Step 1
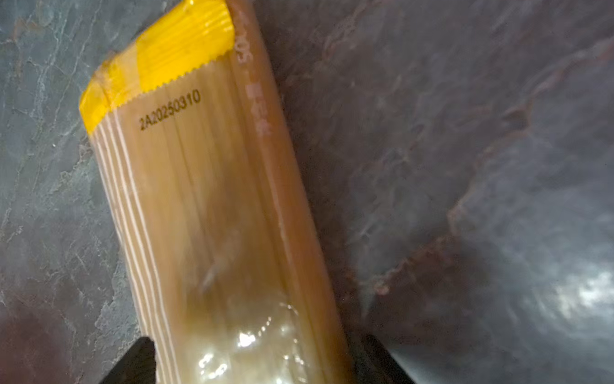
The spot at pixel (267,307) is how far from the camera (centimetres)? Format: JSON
{"value_cm": 8.9}
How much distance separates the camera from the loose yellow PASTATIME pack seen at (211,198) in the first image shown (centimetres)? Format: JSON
{"value_cm": 8.9}
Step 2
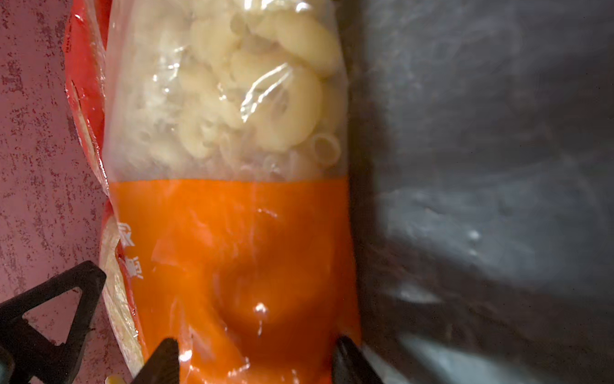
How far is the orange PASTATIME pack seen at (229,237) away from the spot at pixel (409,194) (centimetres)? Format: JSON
{"value_cm": 5.1}
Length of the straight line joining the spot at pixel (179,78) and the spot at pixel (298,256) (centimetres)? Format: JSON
{"value_cm": 6.2}
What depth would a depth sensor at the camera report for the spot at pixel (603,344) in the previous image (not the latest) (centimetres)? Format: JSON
{"value_cm": 8.9}
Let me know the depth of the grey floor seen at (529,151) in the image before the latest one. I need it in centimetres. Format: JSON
{"value_cm": 8.7}
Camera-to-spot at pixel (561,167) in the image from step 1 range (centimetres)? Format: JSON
{"value_cm": 8.6}
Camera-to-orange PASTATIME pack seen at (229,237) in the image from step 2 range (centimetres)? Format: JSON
{"value_cm": 9.1}
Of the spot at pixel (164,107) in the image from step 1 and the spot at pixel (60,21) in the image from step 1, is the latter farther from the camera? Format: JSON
{"value": true}
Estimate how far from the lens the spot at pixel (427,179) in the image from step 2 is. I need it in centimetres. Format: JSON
{"value_cm": 8.1}
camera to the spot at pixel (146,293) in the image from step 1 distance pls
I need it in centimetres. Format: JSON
{"value_cm": 10.2}
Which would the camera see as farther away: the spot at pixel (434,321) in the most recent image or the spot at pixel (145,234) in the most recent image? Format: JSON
{"value": "spot at pixel (145,234) in the most recent image"}
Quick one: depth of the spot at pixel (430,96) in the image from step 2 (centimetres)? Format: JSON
{"value_cm": 7.7}
